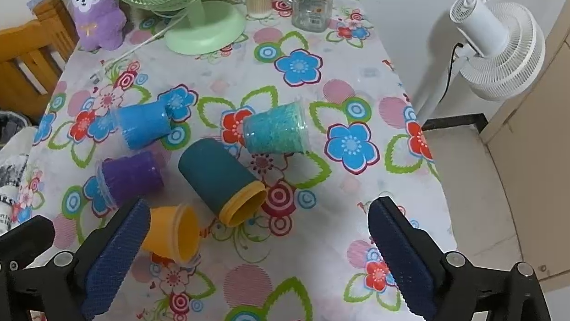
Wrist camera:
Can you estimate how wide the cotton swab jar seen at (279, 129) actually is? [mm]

58 millimeters wide.

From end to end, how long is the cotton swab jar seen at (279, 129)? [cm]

That's around 8.4 centimeters.

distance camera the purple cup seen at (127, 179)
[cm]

I'd say 32.0 centimeters.

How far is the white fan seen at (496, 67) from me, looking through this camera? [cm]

It's roughly 49.4 centimeters from the lens.

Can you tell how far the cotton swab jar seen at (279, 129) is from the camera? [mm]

348 millimeters or so.

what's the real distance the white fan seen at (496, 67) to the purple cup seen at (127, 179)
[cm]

They're about 78.8 centimeters apart.

